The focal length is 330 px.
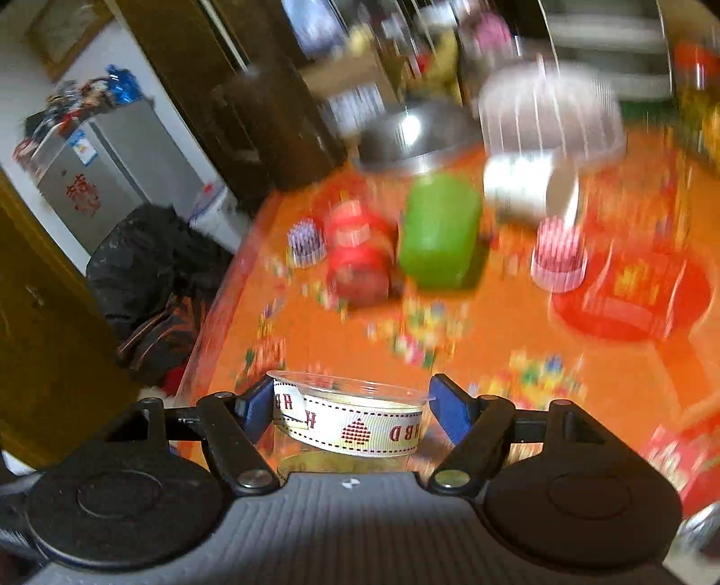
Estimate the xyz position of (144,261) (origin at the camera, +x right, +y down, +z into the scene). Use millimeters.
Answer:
(-743, -135, 1014)

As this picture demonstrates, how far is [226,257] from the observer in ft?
3.693

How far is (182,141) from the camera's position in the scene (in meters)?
1.561

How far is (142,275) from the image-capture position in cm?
100.6

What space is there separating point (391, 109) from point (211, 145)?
89.4cm

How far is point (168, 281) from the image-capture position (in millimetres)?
1033

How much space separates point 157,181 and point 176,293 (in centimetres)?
68.3

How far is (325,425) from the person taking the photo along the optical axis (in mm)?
105

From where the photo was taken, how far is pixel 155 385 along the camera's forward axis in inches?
39.26

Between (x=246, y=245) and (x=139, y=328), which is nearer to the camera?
(x=246, y=245)

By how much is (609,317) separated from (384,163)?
1.369ft

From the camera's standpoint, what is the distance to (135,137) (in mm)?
1195

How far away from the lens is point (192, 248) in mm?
1042

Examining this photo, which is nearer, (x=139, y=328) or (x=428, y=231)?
(x=428, y=231)

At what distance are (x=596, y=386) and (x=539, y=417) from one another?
0.145 meters

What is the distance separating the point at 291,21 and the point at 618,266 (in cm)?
112.0

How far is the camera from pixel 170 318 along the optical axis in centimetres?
96.2

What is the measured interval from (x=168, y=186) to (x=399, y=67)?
1.262 m

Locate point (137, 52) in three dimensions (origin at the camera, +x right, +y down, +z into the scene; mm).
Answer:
(-1168, -1332, 1140)

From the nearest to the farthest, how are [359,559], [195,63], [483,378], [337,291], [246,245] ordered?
[359,559] < [483,378] < [337,291] < [246,245] < [195,63]

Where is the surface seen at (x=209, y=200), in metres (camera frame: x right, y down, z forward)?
(-0.630, -0.429, 1.312)

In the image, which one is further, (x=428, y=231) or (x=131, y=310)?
(x=131, y=310)

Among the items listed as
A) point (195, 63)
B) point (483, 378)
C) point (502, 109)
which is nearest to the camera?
point (483, 378)
